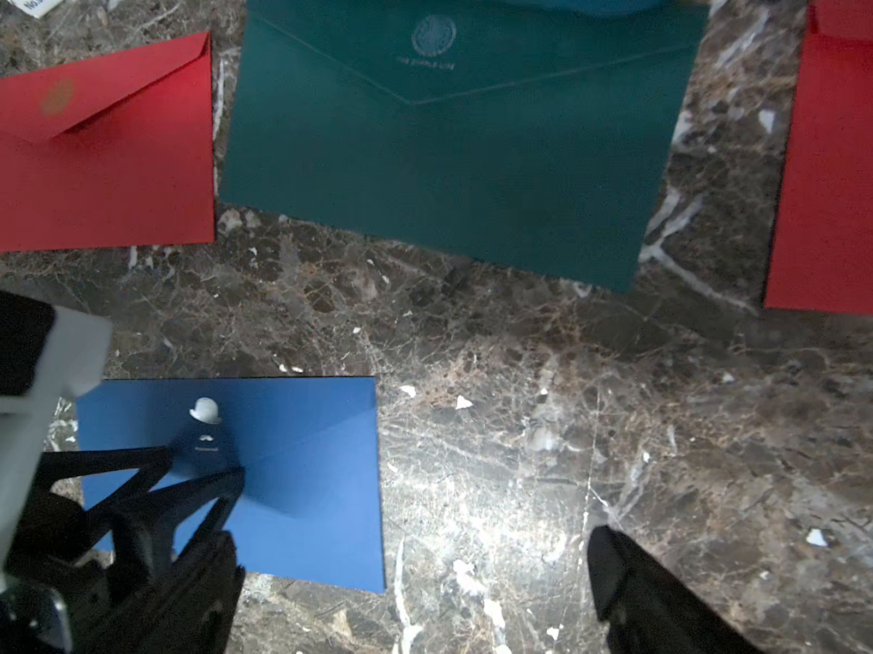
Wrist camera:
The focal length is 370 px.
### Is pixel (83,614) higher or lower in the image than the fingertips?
Lower

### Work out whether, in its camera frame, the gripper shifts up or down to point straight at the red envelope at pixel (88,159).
Up

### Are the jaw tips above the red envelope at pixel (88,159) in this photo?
No

